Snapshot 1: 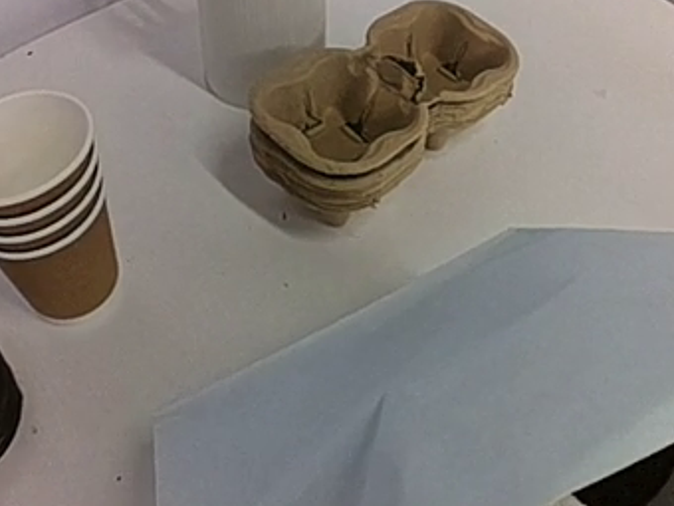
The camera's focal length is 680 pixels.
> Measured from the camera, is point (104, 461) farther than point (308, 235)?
No.
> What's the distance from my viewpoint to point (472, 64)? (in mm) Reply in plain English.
509 millimeters or so.
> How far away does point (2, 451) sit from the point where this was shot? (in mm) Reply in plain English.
Estimated at 358 millimeters.
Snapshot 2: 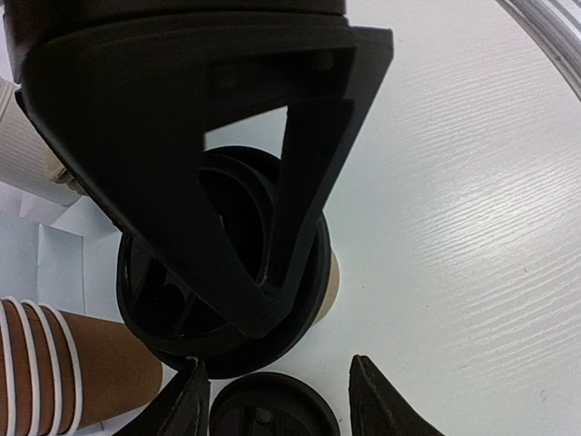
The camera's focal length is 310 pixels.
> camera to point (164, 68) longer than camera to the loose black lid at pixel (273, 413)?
No.
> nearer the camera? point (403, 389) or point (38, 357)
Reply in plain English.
Point (38, 357), it seems.
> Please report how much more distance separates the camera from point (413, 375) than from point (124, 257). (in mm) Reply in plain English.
Around 38 millimeters, I think.
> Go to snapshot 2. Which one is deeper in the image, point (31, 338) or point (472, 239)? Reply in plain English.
Probably point (472, 239).
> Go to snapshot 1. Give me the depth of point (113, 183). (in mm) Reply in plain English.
About 488 millimeters from the camera.
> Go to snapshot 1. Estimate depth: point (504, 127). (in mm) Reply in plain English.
It's about 535 millimeters away.
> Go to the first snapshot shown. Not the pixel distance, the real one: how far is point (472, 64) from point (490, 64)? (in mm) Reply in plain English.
Straight line: 15 millimeters.
